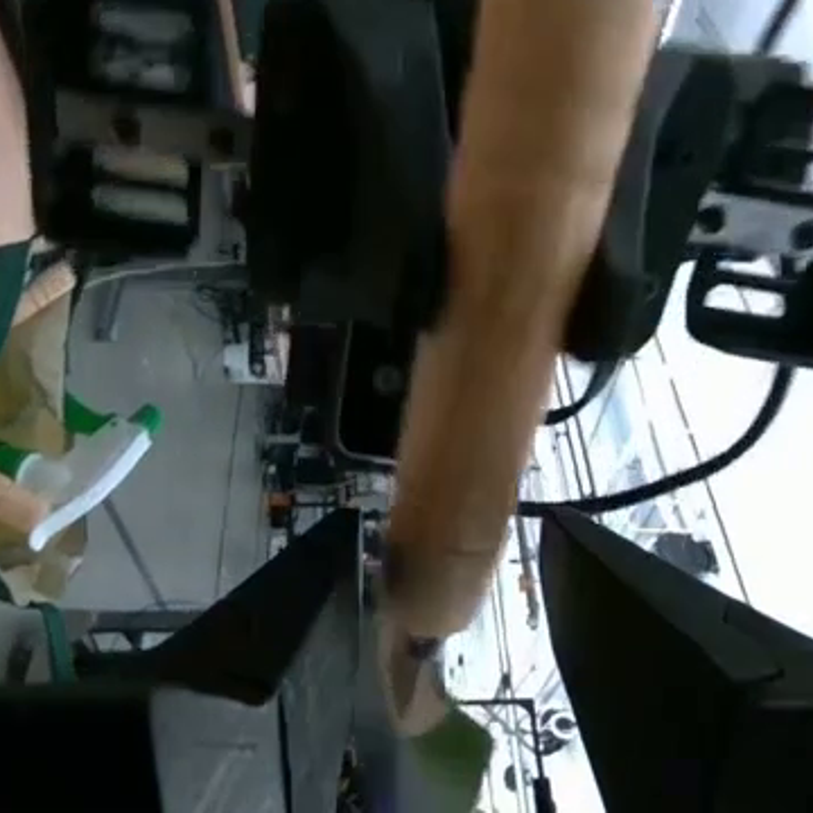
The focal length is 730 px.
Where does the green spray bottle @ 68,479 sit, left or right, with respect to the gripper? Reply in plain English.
I'd say left.
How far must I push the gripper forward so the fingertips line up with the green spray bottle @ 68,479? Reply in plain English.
Something like 23.7 centimeters.
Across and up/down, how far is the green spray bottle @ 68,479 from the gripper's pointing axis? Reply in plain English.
You'd move 16.8 centimeters to the left and 10.8 centimeters down.
